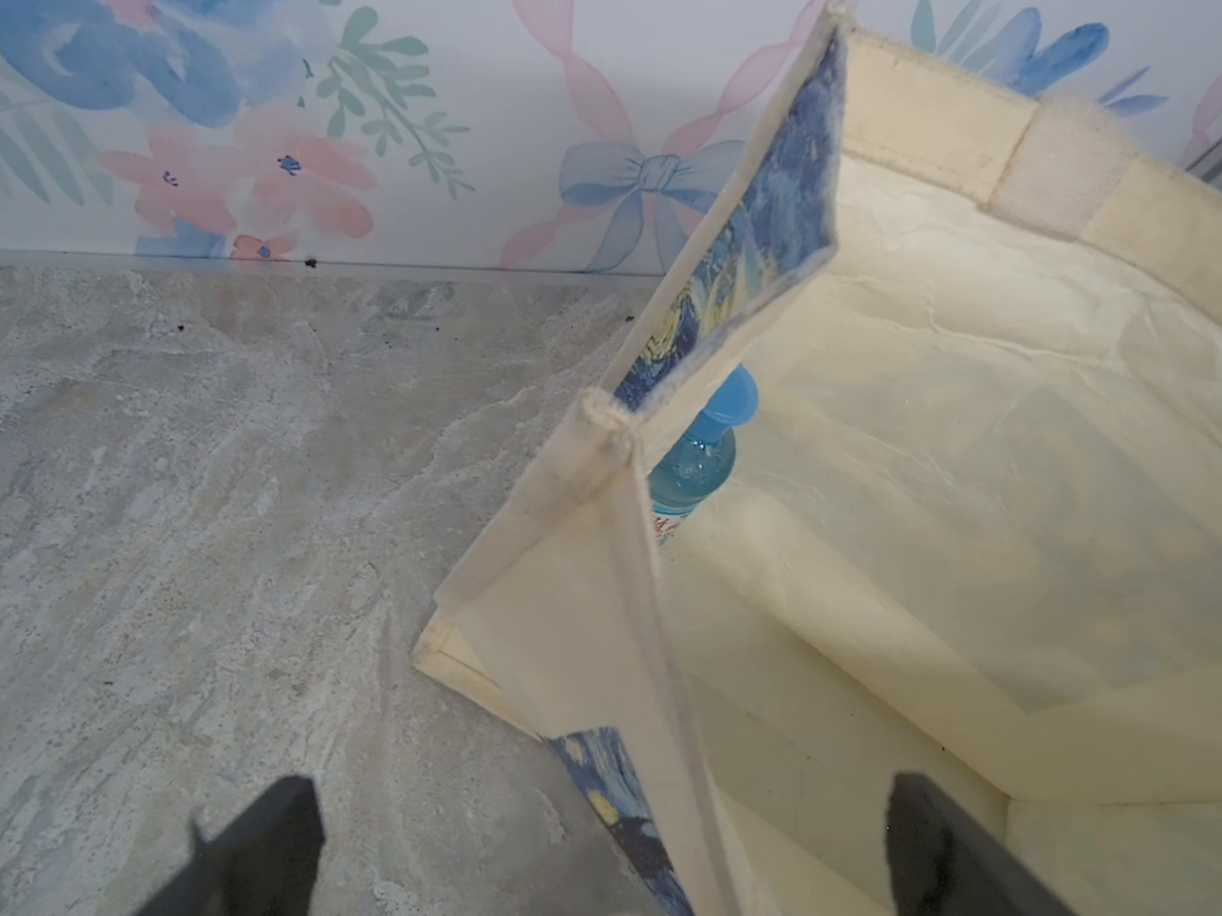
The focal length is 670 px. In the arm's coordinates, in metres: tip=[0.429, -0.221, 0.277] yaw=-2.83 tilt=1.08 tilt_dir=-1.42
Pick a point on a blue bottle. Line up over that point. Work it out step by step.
Blue bottle: pixel (695, 467)
Going straight down, the gripper lands at: (446, 870)
Gap right in the image ≈ 0.075 m
Gap up in the image ≈ 0.131 m
Image right, in the arm's axes = (cos(yaw), sin(yaw)) = (cos(-2.83), sin(-2.83)) = (-0.952, -0.307)
Image up, in the arm's axes = (-sin(yaw), cos(yaw)) = (0.307, -0.952)
Move = gap right × image right + gap up × image up = 0.075 × (-0.952, -0.307) + 0.131 × (0.307, -0.952) = (-0.031, -0.148) m
Goal = tip + move = (0.429, -0.221) + (-0.031, -0.148) = (0.398, -0.369) m
Distance to move = √((-0.031)² + (-0.148)²) = 0.151 m
Lined up before the move (within 0.02 m)? 0.151 ≥ 0.02, so no
